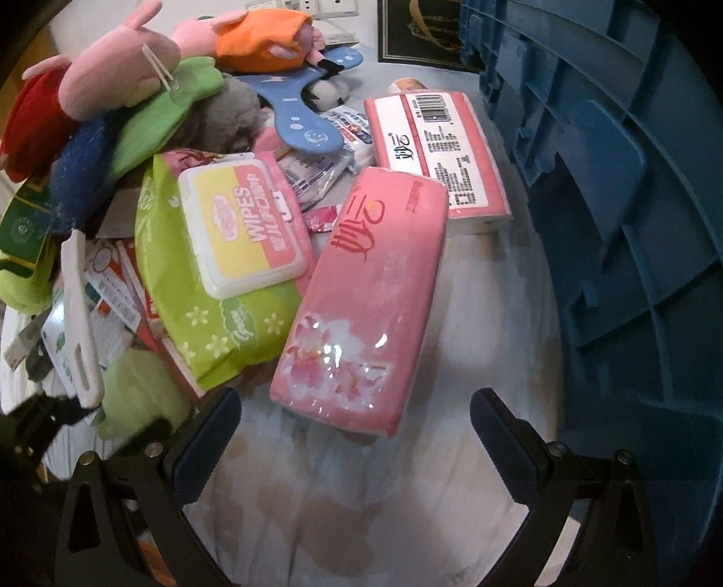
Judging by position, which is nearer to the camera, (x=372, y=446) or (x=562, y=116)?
(x=562, y=116)

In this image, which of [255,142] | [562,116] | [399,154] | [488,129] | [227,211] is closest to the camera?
[562,116]

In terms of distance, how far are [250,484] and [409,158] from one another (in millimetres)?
250

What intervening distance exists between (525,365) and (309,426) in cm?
15.7

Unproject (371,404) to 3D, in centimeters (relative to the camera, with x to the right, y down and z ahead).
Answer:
(0.6, 4.0, 10.7)

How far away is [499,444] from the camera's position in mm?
81

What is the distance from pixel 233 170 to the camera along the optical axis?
0.484 feet

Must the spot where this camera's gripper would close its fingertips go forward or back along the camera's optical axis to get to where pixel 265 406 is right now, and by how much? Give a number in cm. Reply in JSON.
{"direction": "forward", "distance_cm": 4.5}

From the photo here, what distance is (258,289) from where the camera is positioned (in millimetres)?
137

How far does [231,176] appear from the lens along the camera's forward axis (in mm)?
145

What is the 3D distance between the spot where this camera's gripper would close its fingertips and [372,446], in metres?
0.064

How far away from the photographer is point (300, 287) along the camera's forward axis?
0.152m

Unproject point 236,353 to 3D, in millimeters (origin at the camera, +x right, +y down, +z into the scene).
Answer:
(-56, 23, 121)

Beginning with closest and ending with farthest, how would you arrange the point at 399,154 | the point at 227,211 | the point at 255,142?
the point at 227,211, the point at 399,154, the point at 255,142

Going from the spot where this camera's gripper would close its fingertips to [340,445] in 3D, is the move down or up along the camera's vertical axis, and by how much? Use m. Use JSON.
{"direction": "down", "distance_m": 0.054}

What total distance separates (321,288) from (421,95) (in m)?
0.172

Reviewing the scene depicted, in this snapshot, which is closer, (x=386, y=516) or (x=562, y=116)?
(x=562, y=116)

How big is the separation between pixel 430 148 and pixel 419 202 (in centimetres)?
6.2

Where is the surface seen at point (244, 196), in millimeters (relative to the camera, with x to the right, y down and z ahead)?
(-66, -63, 145)

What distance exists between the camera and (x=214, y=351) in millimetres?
114

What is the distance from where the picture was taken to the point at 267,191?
0.506 feet

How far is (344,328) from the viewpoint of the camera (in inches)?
4.64

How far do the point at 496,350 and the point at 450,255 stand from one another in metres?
0.081

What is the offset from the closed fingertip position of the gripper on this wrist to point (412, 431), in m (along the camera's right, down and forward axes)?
(0.034, 0.045, 0.034)

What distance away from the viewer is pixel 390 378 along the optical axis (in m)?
0.110

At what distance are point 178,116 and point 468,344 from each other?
0.268 m

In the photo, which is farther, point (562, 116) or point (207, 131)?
point (207, 131)
